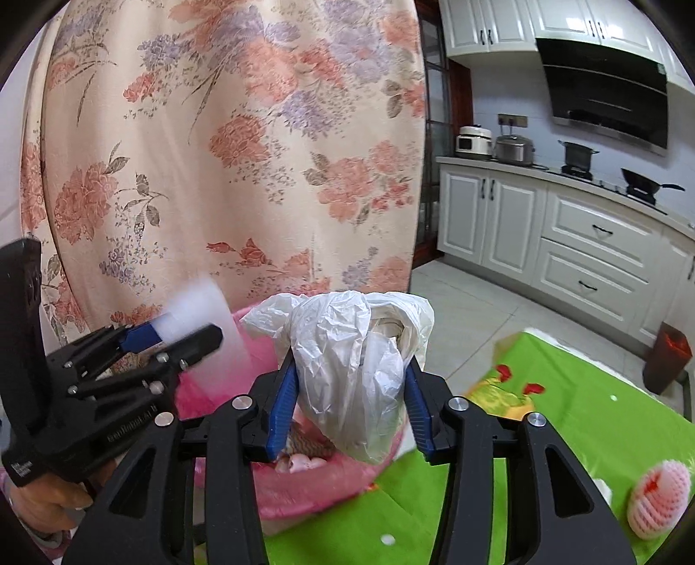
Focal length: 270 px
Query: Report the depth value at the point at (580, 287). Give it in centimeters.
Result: 108 centimeters
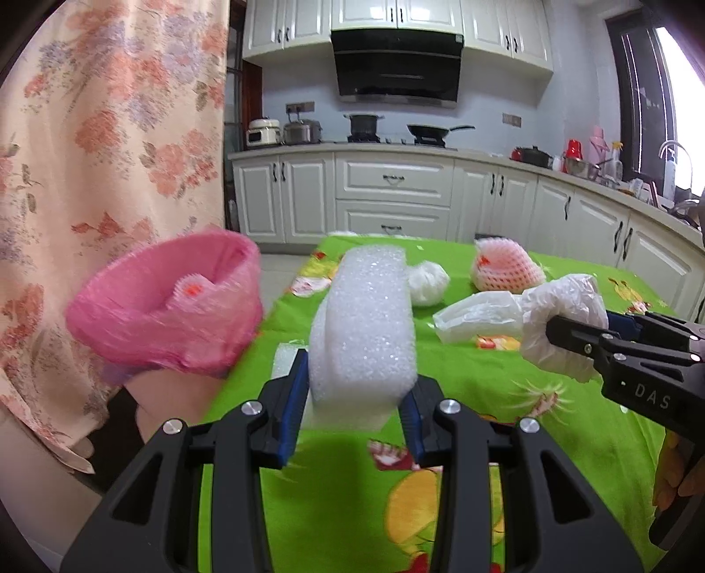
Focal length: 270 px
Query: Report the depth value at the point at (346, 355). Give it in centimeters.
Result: 9 centimeters
